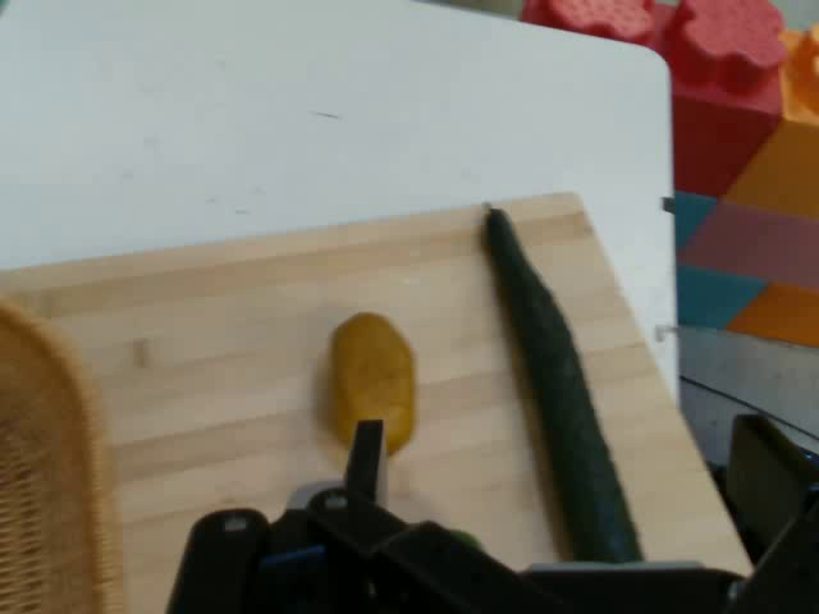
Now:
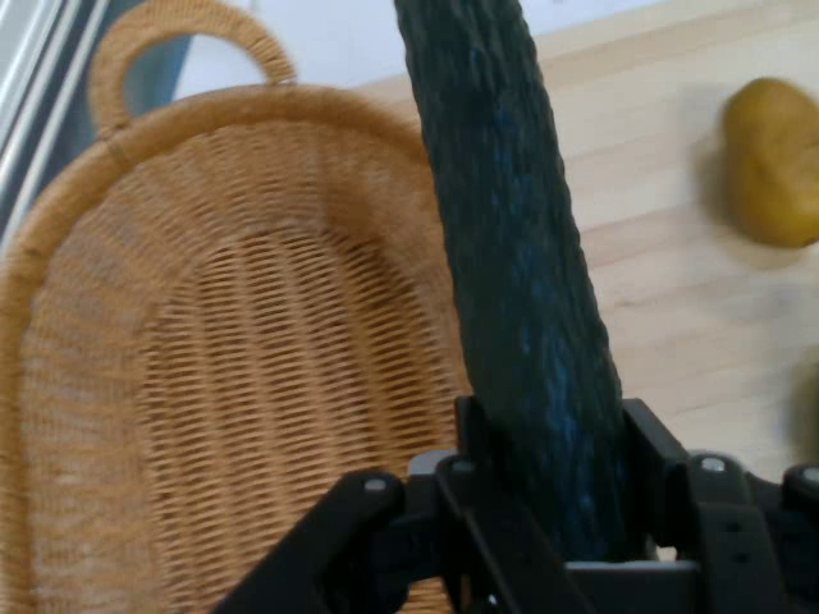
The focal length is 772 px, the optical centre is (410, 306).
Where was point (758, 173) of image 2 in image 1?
[340, 396]
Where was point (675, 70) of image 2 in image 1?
[313, 291]
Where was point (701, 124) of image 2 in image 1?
[327, 340]
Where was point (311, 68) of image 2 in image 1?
out of view
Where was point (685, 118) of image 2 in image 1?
[314, 333]
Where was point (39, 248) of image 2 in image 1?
out of view
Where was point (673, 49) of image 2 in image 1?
[315, 272]
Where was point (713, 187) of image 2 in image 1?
[326, 397]
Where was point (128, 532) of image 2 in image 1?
out of view
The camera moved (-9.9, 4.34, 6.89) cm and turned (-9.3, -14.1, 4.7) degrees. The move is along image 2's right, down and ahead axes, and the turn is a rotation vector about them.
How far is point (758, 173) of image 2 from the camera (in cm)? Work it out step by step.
Same point in image 1: (340, 396)
Lens distortion: small
Without the rotation = (340, 396) rotated by (9.3, 14.1, -4.7) degrees = (534, 268)
Parallax in x = 534 - 758 = -224 px
Pixels from centre = 534 - 410 = 124 px
Depth = (focal length · move right - pixels from centre · move ahead) / parallax = (772 · (-9.9) - 124 · 6.89) / (-224) = (-7642.8 - 854.36) / (-224) = -8497.16 / (-224) = 37.9 cm
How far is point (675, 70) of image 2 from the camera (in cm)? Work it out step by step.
Same point in image 1: (313, 291)
Lens distortion: small
Without the rotation = (313, 291) rotated by (9.3, 14.1, -4.7) degrees = (498, 164)
Parallax in x = 498 - 675 = -177 px
Pixels from centre = 498 - 410 = 88 px
Depth = (focal length · move right - pixels from centre · move ahead) / parallax = (772 · (-9.9) - 88 · 6.89) / (-177) = (-7642.8 - 606.32) / (-177) = -8249.12 / (-177) = 46.6 cm
